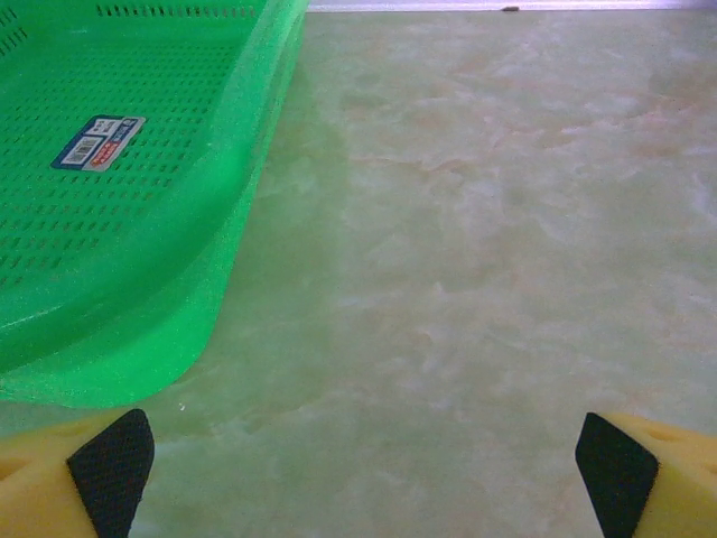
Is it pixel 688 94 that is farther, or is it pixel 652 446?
pixel 688 94

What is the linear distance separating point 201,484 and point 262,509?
0.076 feet

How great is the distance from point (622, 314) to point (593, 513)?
0.09m

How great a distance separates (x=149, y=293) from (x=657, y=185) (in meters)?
0.26

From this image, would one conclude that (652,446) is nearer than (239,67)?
Yes

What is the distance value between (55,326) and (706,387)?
0.21 m

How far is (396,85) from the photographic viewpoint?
1.016 ft

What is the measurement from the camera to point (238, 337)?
18.3cm

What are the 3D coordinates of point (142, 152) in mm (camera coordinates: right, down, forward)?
(-125, -67, 254)

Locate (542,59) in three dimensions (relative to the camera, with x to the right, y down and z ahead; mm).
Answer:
(140, -158, 331)

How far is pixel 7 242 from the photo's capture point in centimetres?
21.1

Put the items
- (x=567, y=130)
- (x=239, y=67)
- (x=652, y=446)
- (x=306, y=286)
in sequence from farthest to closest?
(x=567, y=130)
(x=306, y=286)
(x=239, y=67)
(x=652, y=446)

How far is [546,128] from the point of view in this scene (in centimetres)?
27.5

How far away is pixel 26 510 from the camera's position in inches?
2.55

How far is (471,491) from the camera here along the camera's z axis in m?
0.14

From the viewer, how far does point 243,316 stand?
0.19 m

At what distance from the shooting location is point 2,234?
0.21 metres
